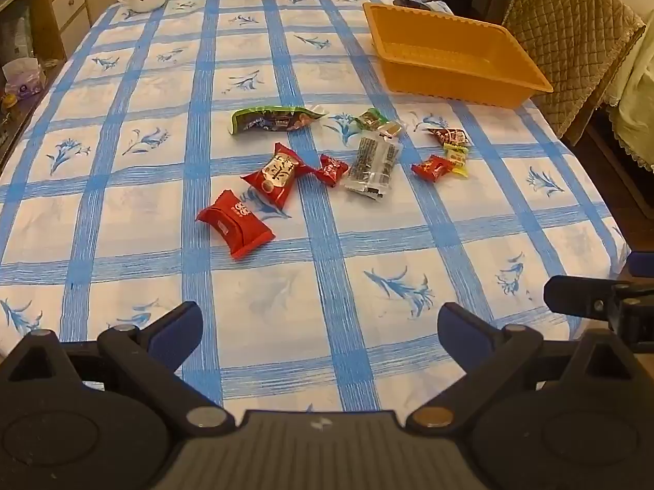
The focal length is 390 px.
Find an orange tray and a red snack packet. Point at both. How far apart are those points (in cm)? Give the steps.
Orange tray: at (429, 54), depth ≈ 61.9 cm
Red snack packet: at (240, 227), depth ≈ 33.2 cm
Difference in the image plane ≈ 39.0 cm
Depth difference = 61.9 - 33.2 = 28.7 cm
Total distance = √(difference in the image plane² + depth difference²) = √(39.0² + 28.7²) = 48.4 cm
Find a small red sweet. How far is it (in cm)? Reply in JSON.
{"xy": [331, 170], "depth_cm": 38.9}
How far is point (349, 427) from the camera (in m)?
0.058
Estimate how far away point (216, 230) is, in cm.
35.4
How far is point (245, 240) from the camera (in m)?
0.338
